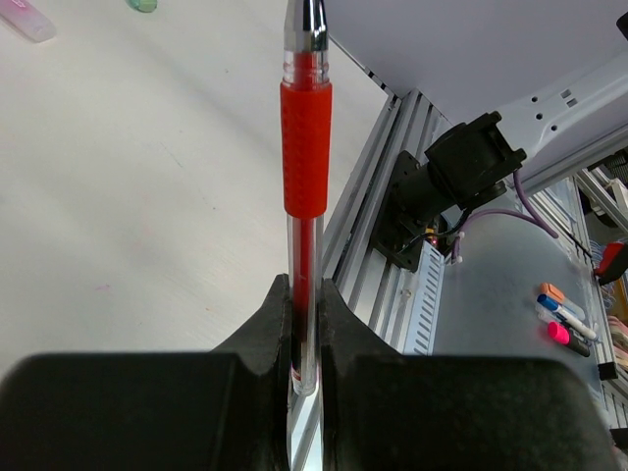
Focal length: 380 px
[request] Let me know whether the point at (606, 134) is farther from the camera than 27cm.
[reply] Yep.
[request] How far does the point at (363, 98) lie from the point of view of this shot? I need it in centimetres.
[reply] 58.5cm.
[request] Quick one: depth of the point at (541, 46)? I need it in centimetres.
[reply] 60.4cm.
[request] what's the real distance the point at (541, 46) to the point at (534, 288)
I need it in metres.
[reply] 0.392m.
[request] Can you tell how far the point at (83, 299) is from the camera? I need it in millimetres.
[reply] 250mm.
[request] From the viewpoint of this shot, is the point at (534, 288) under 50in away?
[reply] Yep.
